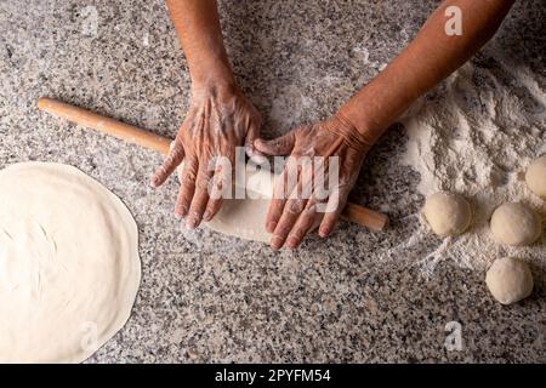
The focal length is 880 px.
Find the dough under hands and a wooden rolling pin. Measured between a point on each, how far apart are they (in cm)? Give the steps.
Dough under hands: pixel (245, 206), depth ≈ 111.3 cm
Wooden rolling pin: pixel (164, 148), depth ≈ 113.4 cm
Gap across the image ≈ 13.0 cm
Depth gap = 113.4 - 111.3 = 2.1 cm
Total distance = √(gap across the image² + depth gap²) = √(13.0² + 2.1²) = 13.2 cm
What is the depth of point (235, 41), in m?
1.206
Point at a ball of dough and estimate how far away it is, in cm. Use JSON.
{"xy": [516, 224], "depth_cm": 106.4}
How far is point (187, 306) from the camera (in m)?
1.110
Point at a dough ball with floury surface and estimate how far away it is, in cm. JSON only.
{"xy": [447, 214], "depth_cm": 107.0}
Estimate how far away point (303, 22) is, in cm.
120.8
